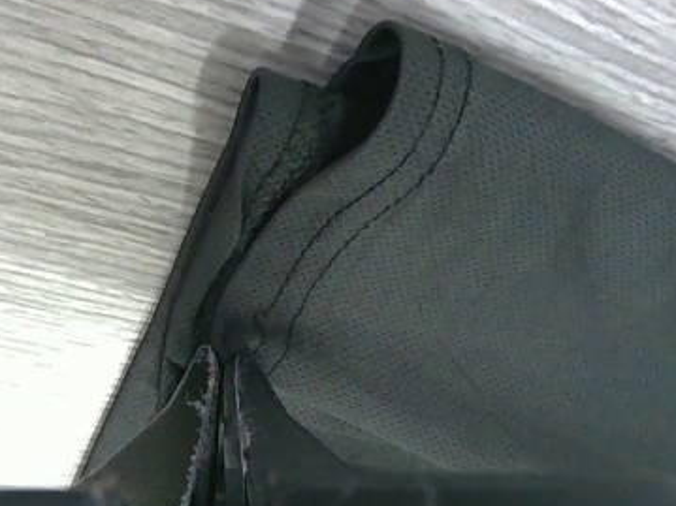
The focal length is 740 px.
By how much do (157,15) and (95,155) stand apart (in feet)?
0.09

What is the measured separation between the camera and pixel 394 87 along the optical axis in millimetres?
131

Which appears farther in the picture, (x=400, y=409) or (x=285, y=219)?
(x=400, y=409)

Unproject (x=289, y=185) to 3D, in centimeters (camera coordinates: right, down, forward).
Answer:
(-0.9, -1.2, 13.7)

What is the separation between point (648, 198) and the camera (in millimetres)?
160

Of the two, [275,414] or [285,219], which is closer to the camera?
[275,414]

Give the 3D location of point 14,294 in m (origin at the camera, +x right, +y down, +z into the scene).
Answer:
(-0.065, 0.008, 0.141)

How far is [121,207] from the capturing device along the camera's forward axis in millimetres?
137

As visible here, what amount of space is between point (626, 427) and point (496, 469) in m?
0.04

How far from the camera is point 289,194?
13.8 centimetres

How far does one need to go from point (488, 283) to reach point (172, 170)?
7.1cm

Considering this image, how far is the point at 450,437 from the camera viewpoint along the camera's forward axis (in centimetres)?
18.3

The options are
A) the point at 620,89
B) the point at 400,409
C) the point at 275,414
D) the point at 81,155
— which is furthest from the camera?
the point at 400,409

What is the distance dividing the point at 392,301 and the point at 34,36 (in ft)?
0.28

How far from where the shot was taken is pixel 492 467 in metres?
0.19

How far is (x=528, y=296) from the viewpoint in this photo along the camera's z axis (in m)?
0.17

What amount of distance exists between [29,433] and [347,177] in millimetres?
94

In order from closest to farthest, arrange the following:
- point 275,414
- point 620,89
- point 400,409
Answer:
1. point 275,414
2. point 620,89
3. point 400,409

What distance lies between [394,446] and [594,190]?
0.245ft

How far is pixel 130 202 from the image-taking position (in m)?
0.14

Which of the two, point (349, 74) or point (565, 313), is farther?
point (565, 313)

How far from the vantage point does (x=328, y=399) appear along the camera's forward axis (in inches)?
6.53

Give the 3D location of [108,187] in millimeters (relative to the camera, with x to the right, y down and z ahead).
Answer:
(-43, -12, 134)
